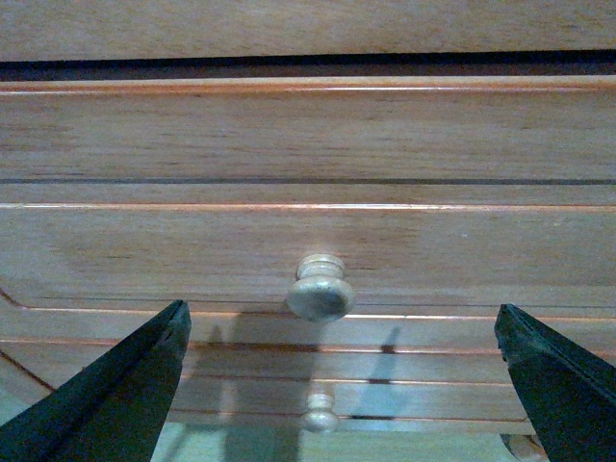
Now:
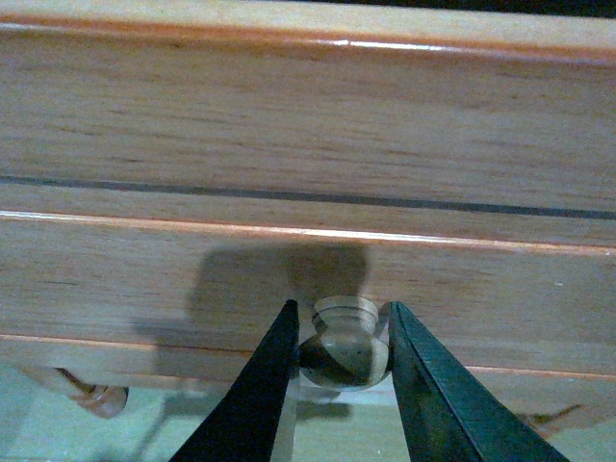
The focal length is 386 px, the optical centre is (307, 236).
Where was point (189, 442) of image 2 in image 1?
on the gripper
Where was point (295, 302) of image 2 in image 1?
on the gripper
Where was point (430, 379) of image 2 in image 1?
on the gripper
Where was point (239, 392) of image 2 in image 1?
on the gripper
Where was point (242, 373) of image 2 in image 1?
on the gripper
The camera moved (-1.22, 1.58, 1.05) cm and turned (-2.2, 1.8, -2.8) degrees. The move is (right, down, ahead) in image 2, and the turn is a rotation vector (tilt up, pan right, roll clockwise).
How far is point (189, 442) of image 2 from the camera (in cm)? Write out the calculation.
Same point in image 1: it moves with the camera, so can't triangulate
Estimated depth ≈ 5.8 cm
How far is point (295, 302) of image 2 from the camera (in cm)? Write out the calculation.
Same point in image 1: it moves with the camera, so can't triangulate
Estimated depth ≈ 8.9 cm
